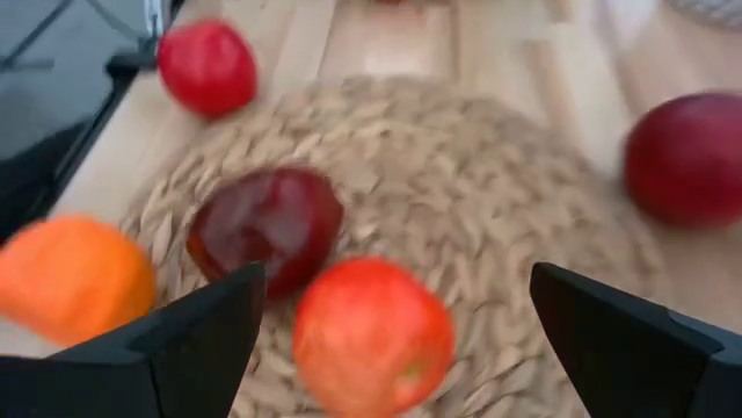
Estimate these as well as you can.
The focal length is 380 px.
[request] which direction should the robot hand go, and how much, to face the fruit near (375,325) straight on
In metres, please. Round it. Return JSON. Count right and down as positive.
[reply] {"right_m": -0.01, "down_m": 0.04}
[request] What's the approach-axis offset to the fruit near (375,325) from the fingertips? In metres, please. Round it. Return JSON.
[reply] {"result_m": 0.03}
